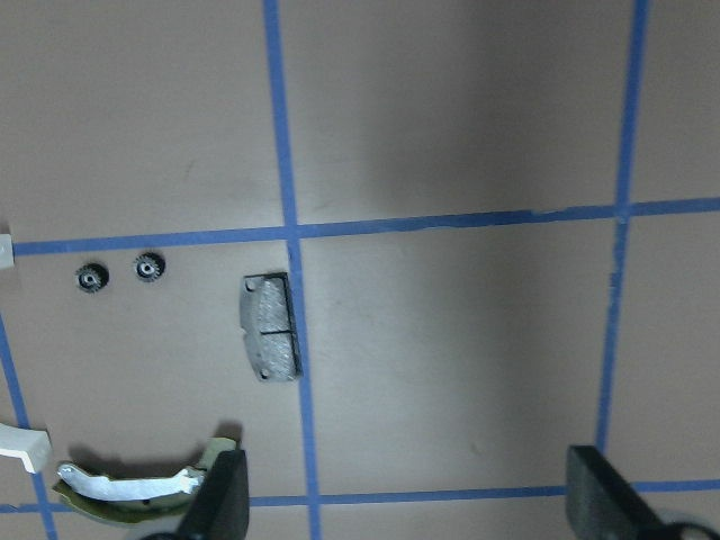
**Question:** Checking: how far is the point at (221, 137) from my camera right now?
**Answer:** 36.8 cm.

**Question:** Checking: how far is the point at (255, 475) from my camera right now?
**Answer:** 44.5 cm.

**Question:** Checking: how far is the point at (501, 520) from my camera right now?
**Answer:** 45.2 cm.

